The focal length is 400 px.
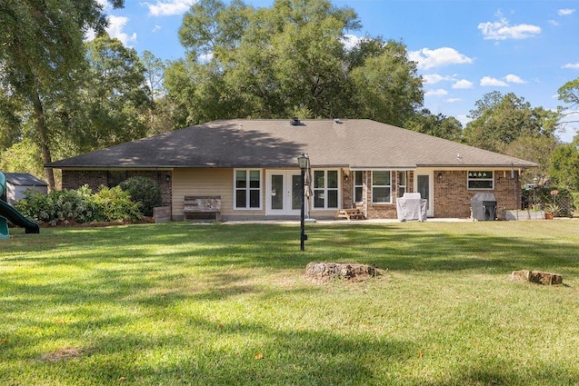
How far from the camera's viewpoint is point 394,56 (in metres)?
29.2

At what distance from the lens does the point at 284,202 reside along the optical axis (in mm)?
17985

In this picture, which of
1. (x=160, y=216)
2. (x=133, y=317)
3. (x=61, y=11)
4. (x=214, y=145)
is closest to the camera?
(x=133, y=317)

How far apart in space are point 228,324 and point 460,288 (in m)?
3.08

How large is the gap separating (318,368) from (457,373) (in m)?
0.98

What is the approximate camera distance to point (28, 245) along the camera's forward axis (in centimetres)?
876

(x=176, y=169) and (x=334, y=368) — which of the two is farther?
(x=176, y=169)

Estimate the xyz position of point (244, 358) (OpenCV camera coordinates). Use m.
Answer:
(-0.34, 1.24, 3.00)

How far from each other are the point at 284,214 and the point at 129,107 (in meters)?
20.2

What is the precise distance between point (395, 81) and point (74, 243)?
23201 mm

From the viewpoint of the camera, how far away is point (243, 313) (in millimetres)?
4016

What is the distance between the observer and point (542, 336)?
3.53 meters

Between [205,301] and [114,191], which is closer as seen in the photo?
[205,301]

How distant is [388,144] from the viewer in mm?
19604

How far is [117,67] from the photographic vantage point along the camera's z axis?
32.7m

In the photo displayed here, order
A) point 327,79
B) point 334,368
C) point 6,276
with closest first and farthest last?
point 334,368
point 6,276
point 327,79

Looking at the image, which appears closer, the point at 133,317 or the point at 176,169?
the point at 133,317

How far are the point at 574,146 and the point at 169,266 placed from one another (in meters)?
37.3

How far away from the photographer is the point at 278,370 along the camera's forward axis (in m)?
2.83

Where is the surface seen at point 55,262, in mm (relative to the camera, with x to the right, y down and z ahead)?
(-3923, 1176, 6724)

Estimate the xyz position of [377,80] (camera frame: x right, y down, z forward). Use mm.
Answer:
(5863, -7491, 26587)

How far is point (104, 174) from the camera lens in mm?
17729

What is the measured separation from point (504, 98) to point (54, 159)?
61684 mm
